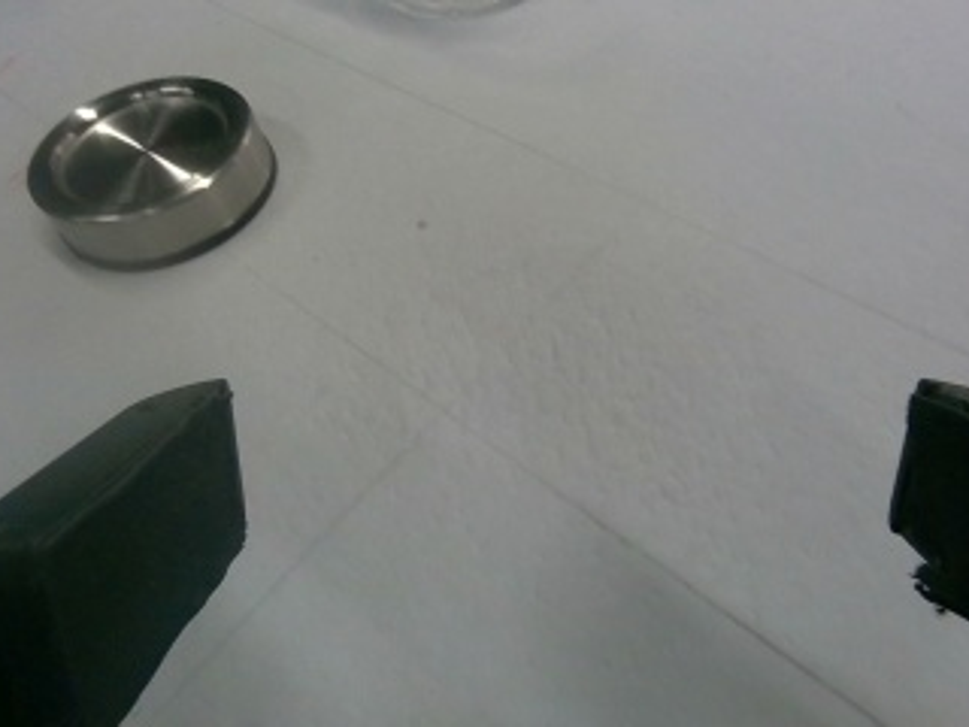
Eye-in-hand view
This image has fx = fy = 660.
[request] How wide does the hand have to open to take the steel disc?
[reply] Approximately 6.7 cm.
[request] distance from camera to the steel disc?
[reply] Approximately 20.4 cm.
